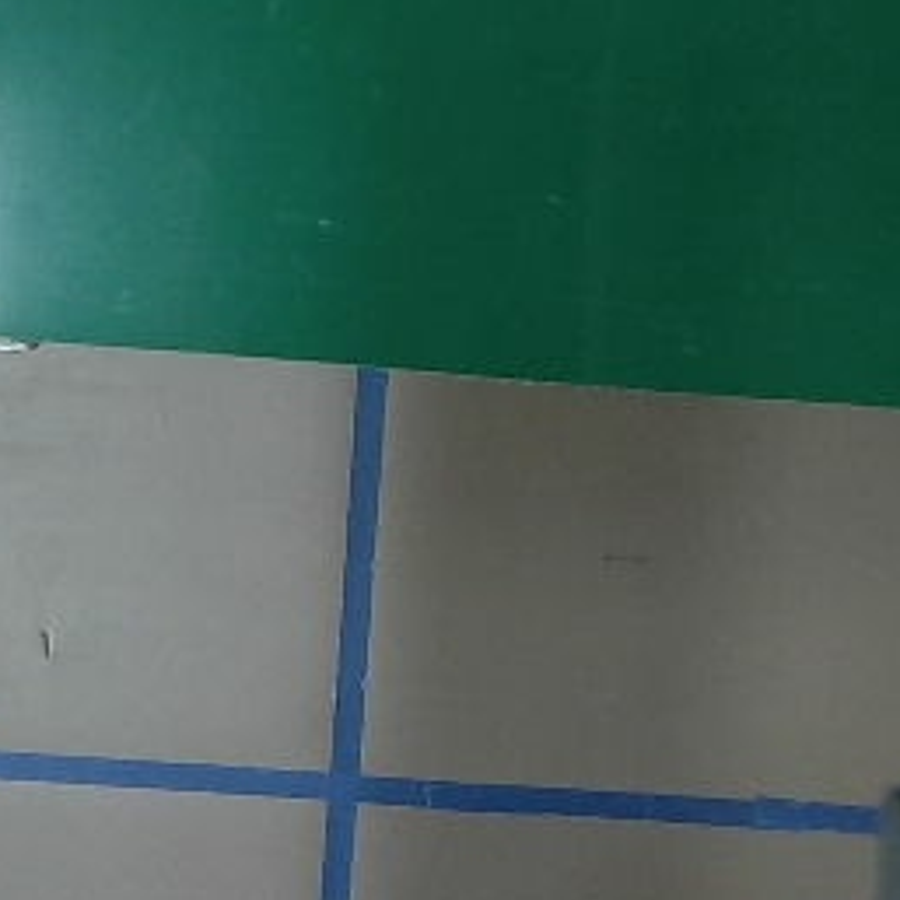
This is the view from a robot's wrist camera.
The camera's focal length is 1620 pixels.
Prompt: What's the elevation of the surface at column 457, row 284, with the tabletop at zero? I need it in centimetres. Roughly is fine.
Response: It's 7 centimeters up.

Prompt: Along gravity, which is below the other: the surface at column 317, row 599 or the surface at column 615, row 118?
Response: The surface at column 317, row 599 is lower.

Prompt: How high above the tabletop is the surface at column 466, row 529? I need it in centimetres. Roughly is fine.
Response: It's 0 centimeters up.

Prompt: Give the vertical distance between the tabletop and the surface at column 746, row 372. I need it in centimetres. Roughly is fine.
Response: Its height is 7 centimeters.

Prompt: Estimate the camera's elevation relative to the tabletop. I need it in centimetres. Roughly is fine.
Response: The camera is at 51 centimeters.

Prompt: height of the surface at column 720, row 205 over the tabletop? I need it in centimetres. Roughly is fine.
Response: It's 7 centimeters up.

